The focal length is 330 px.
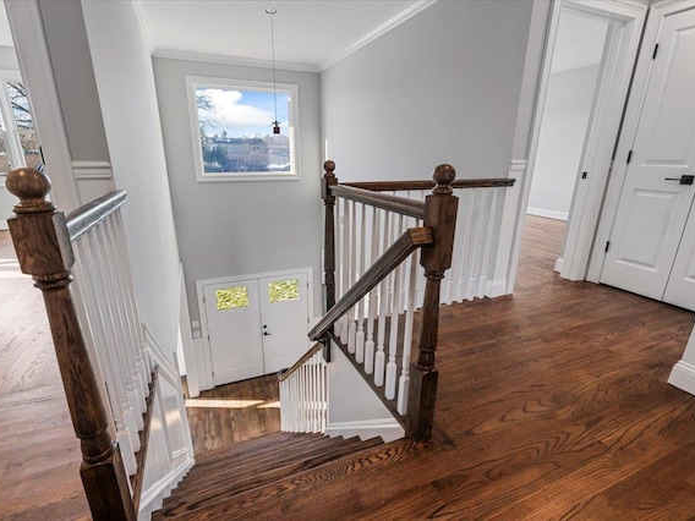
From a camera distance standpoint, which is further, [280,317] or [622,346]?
[280,317]

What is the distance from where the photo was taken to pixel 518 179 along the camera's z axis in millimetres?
2518

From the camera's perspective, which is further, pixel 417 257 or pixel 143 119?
pixel 143 119

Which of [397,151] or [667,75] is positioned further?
[397,151]

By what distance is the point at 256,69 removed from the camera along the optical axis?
5.06m

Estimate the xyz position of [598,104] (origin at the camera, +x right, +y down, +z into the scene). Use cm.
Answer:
(206, -128, 284)

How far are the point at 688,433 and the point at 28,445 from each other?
9.24 feet

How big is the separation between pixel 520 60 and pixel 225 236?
4.53m

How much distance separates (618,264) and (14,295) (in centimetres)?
518

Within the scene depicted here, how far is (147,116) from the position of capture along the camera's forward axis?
3.21 metres

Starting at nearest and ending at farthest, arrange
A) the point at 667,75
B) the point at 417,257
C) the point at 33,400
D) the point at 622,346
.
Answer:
the point at 417,257
the point at 33,400
the point at 622,346
the point at 667,75

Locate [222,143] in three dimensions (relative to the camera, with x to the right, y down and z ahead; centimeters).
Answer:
(-200, -186, 526)

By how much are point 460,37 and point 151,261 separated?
2.98 m

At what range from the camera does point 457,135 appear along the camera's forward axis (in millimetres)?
2930

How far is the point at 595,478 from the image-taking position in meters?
1.26

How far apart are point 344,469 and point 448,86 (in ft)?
9.71

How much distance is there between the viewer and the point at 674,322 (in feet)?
7.91

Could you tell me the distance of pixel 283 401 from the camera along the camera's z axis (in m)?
3.69

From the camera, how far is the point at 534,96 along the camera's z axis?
93.3 inches

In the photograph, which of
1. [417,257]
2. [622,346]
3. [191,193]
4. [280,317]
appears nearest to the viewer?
[417,257]

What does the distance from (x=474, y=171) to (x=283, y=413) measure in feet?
10.6

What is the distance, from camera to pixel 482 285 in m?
2.75

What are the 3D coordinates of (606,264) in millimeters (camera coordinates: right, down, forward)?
(2250, 37, 3008)
